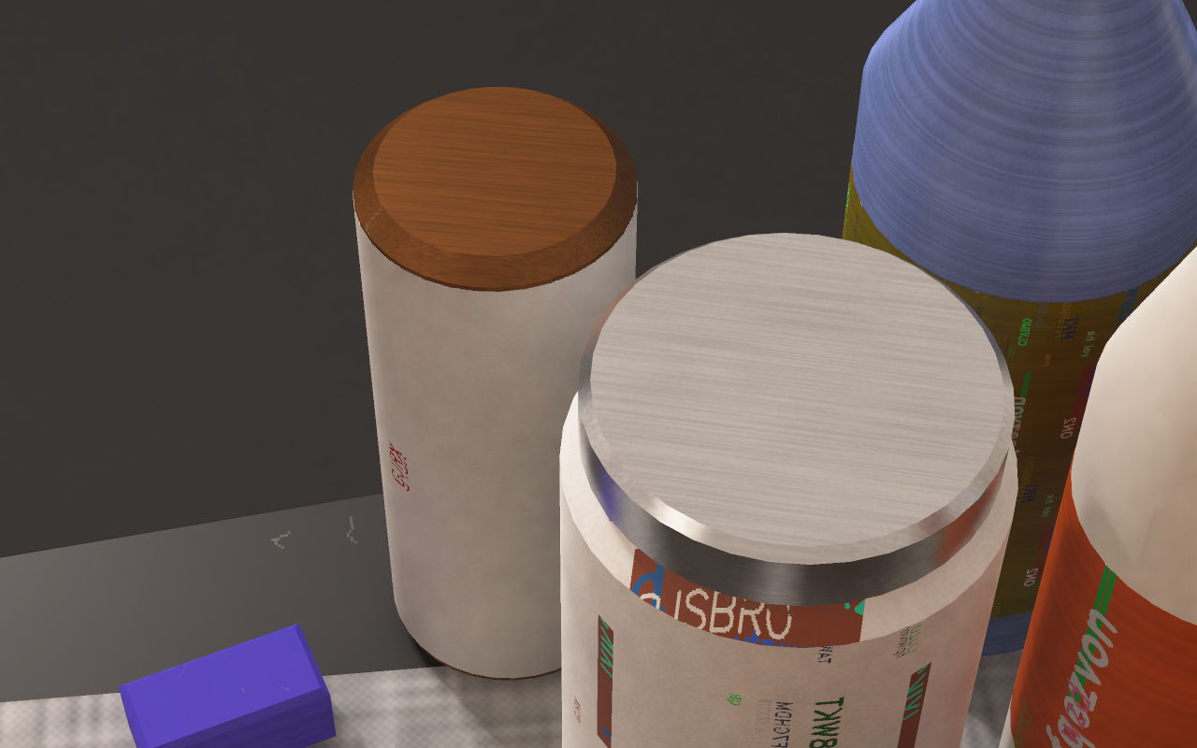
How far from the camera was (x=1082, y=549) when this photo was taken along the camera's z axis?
39.9cm

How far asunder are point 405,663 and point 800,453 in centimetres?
17.6

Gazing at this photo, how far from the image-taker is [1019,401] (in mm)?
451

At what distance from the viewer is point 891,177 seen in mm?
430

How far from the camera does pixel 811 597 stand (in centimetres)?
36.1

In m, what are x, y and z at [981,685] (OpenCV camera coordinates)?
(0.085, 0.069, 0.513)

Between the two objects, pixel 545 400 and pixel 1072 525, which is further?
pixel 545 400

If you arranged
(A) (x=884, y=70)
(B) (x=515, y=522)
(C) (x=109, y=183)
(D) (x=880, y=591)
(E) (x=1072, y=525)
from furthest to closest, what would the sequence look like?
(C) (x=109, y=183) > (B) (x=515, y=522) > (A) (x=884, y=70) > (E) (x=1072, y=525) > (D) (x=880, y=591)

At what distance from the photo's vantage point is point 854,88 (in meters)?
1.551

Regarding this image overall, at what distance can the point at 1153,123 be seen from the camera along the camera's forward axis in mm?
413

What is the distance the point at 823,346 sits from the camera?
38.1cm

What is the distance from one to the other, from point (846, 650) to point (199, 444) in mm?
1014

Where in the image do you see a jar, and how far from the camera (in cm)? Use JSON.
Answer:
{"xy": [782, 503], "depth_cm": 35.9}

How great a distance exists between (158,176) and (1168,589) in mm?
1183

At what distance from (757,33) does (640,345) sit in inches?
48.50

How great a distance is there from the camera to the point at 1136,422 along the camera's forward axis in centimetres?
37.3

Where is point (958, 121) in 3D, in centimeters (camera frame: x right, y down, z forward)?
(6.5, -4.5, 41.6)

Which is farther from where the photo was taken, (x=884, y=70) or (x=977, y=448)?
(x=884, y=70)
